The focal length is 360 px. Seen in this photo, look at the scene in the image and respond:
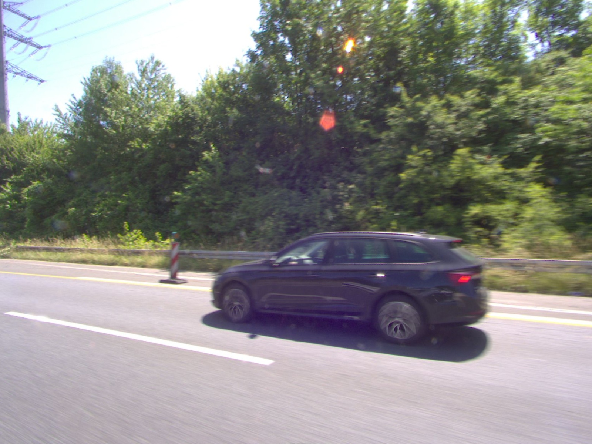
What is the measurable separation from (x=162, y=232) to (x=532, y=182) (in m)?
18.1

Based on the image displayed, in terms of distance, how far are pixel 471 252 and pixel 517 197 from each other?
9039mm

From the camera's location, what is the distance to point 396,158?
14285 millimetres

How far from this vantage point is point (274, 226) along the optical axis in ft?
48.9

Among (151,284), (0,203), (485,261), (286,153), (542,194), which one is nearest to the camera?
(485,261)

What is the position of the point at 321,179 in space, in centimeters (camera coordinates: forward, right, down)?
(1802, 127, -203)

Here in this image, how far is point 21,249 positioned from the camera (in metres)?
23.5

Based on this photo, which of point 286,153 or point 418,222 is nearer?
point 418,222

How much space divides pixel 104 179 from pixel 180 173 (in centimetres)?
760

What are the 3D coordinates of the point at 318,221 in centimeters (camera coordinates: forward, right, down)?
(1455, 92, -3)

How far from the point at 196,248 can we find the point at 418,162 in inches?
446

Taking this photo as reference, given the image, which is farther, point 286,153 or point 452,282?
point 286,153

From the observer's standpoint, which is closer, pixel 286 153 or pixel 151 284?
pixel 151 284

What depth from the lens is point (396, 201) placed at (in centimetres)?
1388

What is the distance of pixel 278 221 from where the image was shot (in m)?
15.6

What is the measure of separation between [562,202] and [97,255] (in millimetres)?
19885

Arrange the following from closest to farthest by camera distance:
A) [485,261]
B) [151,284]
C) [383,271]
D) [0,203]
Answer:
[485,261], [383,271], [151,284], [0,203]

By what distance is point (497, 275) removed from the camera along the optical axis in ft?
14.6

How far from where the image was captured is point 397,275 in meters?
4.83

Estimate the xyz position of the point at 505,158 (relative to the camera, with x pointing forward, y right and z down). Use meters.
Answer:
(12.26, 7.07, -2.07)

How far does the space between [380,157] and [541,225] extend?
6703mm

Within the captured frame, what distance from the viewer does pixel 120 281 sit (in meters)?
11.3

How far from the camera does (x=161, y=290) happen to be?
31.1 ft
